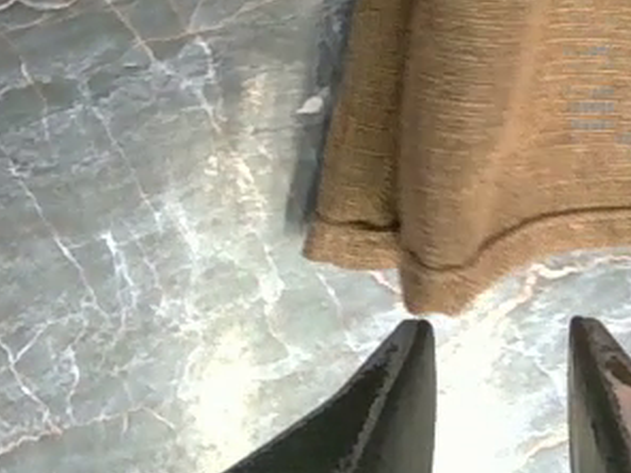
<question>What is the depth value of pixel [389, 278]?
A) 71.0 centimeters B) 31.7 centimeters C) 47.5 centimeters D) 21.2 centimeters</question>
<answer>D</answer>
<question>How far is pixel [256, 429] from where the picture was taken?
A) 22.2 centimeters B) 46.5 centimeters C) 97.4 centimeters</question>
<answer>A</answer>
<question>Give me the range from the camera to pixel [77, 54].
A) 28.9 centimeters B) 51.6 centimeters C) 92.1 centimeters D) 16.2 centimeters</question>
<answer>D</answer>
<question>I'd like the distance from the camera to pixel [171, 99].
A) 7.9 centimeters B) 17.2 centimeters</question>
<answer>B</answer>
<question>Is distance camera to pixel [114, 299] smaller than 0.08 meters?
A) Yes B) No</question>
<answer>B</answer>
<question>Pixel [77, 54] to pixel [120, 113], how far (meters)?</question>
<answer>0.013 meters</answer>
